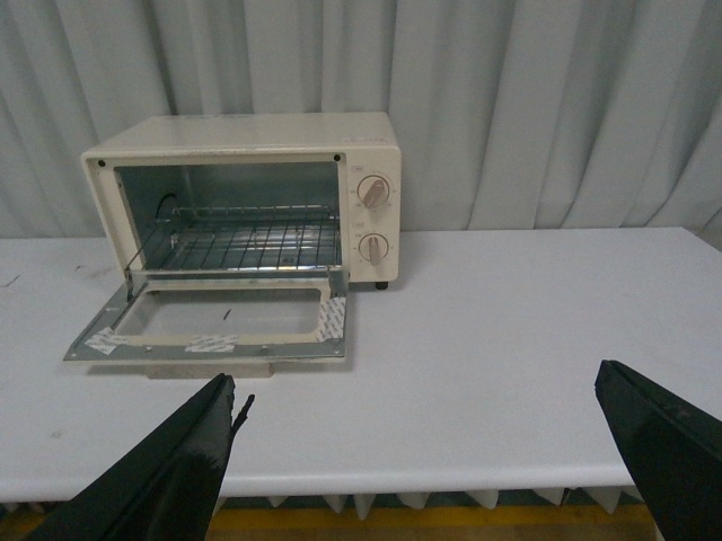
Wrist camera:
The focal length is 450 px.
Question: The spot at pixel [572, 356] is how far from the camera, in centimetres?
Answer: 50.1 centimetres.

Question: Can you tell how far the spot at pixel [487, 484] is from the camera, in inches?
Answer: 14.4 inches.

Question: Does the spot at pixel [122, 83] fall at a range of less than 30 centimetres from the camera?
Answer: No.

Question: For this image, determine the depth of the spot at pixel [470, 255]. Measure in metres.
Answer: 0.726 metres.

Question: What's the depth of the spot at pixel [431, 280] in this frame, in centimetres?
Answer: 65.3 centimetres.

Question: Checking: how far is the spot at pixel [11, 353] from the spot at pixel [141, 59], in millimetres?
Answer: 406 millimetres.

